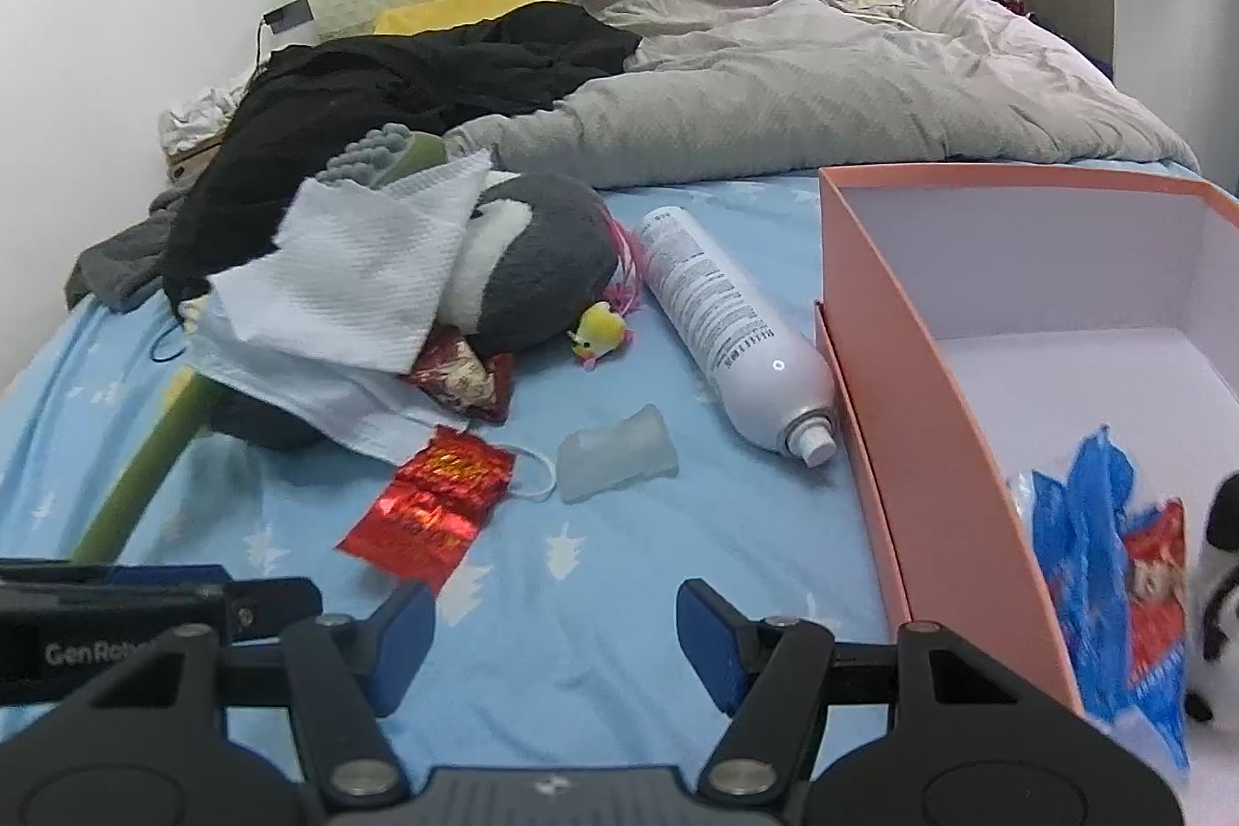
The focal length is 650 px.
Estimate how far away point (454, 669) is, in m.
0.268
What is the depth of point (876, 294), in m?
0.232
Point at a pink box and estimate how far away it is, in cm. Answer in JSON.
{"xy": [1000, 310], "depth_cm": 33.1}
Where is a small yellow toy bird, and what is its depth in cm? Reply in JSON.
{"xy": [599, 333], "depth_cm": 39.6}
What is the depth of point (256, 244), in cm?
59.1
